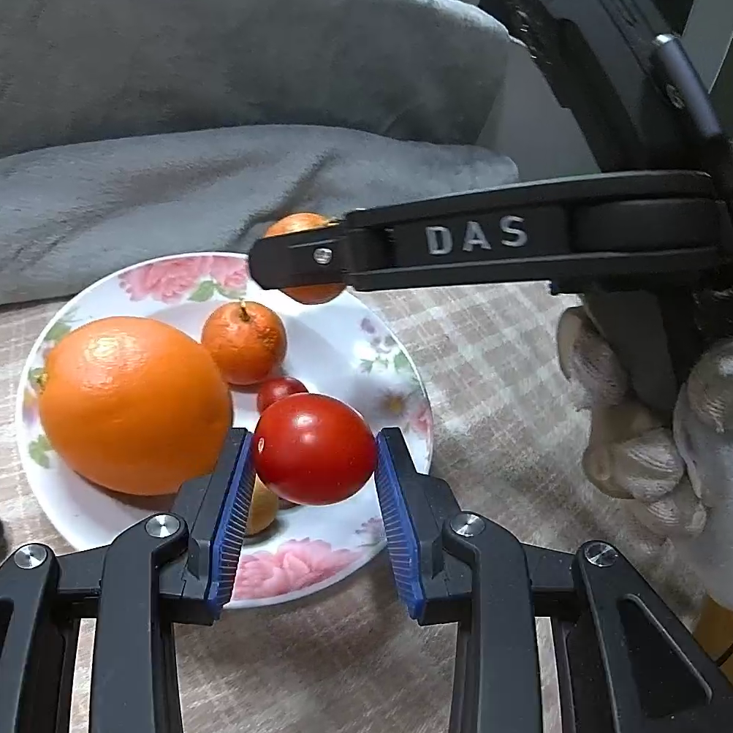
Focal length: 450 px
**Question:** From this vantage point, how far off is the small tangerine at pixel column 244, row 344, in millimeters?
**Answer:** I'd say 201 millimeters.

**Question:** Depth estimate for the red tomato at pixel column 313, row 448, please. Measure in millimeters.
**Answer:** 106 millimeters, roughly.

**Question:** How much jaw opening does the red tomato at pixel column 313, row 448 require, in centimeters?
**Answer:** Looks like 3.2 centimeters.

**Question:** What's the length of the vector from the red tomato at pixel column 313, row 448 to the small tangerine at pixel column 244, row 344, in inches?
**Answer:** The distance is about 4.0 inches.

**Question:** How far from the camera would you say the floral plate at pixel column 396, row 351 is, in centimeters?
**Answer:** Close to 22.1 centimeters.

